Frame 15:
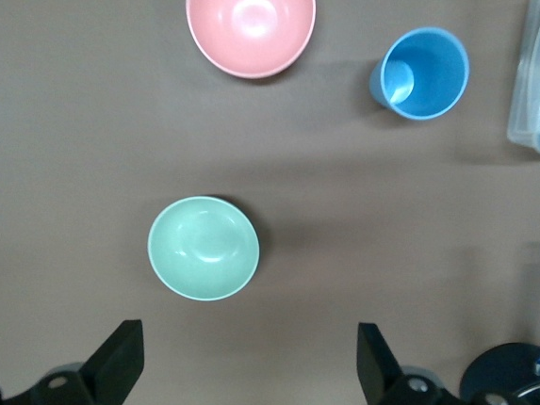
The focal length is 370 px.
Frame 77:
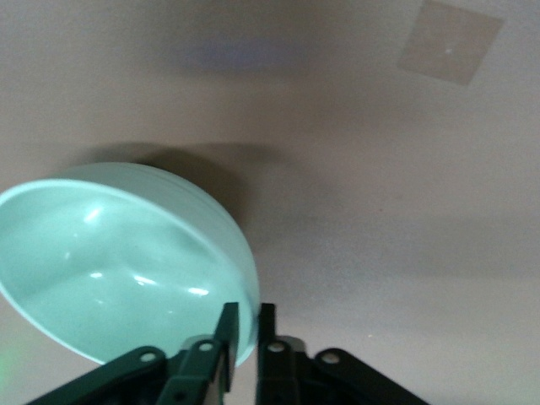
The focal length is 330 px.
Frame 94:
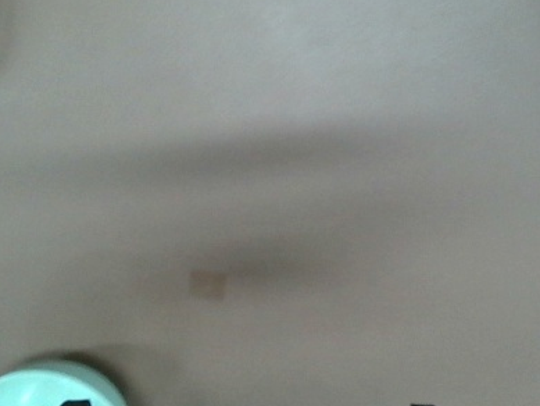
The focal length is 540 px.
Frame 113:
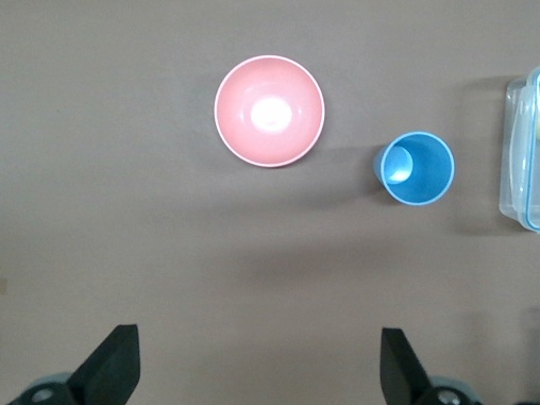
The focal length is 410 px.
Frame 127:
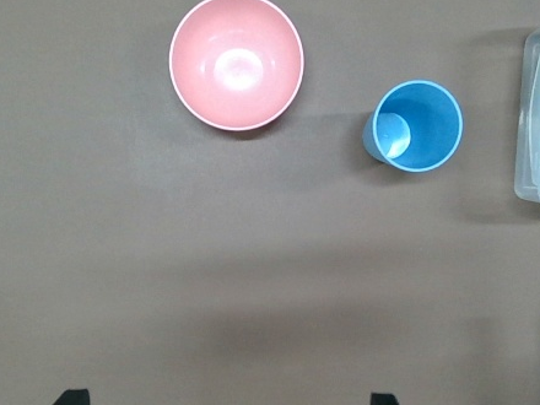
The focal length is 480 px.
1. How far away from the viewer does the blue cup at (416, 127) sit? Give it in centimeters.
52.4 cm.
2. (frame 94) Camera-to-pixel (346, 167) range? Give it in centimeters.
41.9 cm.
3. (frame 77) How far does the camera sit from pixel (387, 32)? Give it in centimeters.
12.4 cm.
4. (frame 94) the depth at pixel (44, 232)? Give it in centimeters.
44.1 cm.
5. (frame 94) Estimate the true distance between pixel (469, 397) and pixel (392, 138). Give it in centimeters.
23.8 cm.
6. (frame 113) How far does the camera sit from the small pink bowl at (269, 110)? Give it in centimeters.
54.3 cm.
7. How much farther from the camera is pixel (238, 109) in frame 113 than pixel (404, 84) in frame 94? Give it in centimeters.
13.0 cm.
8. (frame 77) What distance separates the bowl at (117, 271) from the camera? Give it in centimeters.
20.1 cm.
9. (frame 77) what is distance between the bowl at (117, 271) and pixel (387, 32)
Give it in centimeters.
19.2 cm.
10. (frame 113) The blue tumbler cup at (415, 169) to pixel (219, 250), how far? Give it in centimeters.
29.2 cm.
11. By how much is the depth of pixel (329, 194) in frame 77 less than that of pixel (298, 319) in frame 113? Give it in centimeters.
42.2 cm.
